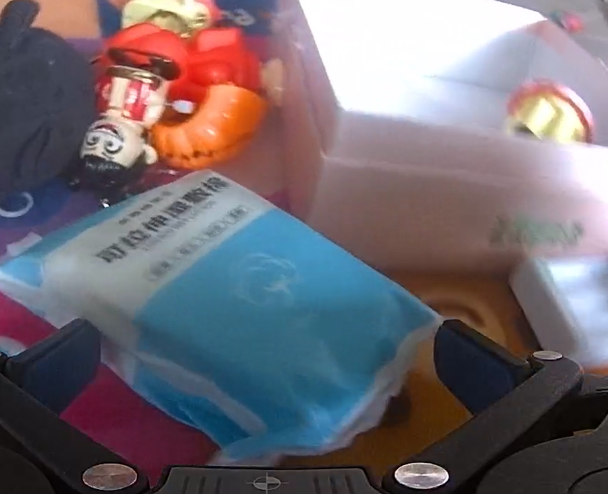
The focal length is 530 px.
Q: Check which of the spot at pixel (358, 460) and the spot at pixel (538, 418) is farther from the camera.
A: spot at pixel (358, 460)
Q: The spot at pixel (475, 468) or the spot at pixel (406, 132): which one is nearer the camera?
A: spot at pixel (475, 468)
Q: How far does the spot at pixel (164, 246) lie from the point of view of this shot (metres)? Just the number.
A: 0.137
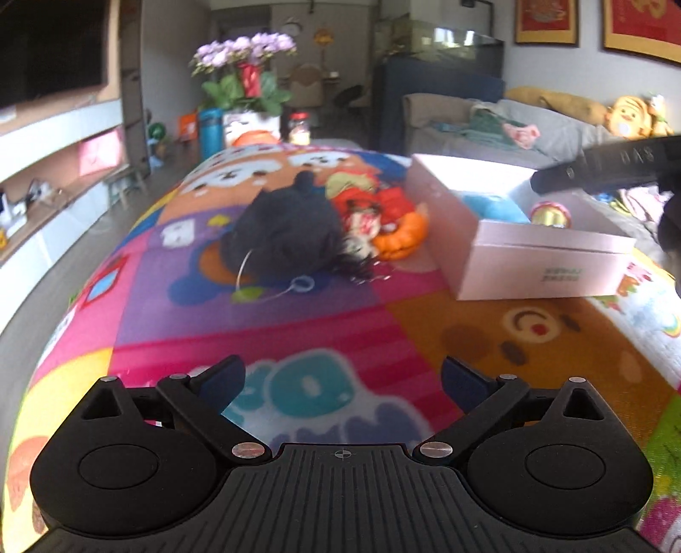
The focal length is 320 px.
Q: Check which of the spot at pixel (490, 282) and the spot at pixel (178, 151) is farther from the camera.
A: spot at pixel (178, 151)
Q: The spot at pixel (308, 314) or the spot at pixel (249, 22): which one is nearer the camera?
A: spot at pixel (308, 314)
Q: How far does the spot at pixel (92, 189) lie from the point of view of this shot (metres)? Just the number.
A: 1.476
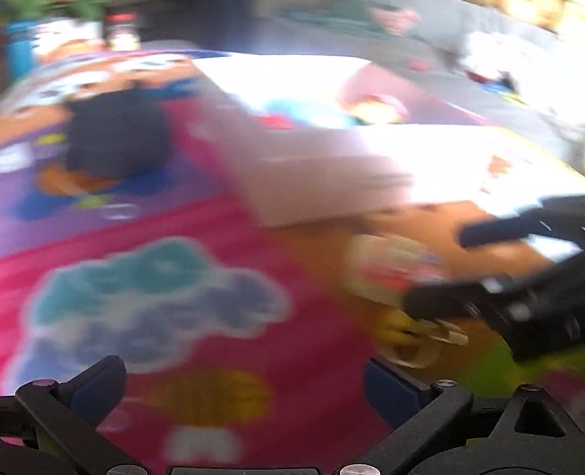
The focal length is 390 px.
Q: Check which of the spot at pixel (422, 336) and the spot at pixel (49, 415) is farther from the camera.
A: spot at pixel (422, 336)
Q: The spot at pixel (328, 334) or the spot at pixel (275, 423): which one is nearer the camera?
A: spot at pixel (275, 423)
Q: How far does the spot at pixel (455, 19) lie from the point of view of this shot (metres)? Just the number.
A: 1.491
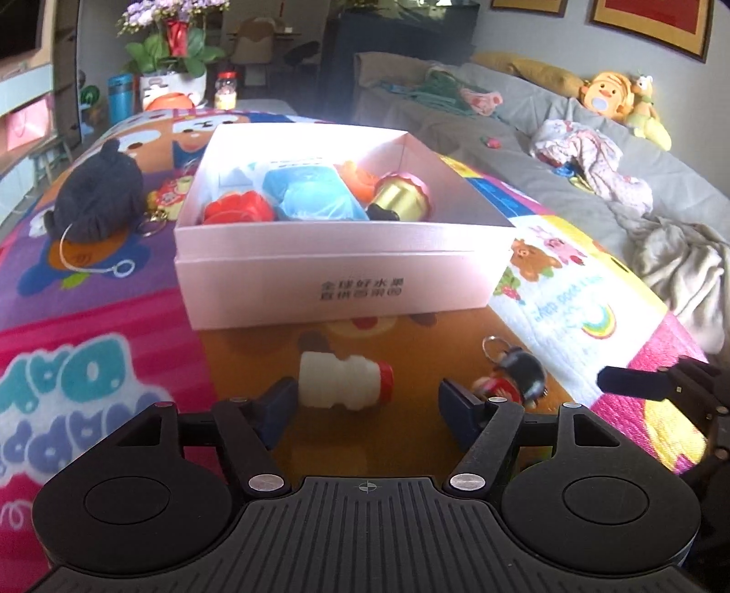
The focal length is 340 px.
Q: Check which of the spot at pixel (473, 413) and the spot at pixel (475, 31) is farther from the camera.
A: spot at pixel (475, 31)
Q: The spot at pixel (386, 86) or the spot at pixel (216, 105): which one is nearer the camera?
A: spot at pixel (216, 105)
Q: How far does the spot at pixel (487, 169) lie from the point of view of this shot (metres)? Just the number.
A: 0.913
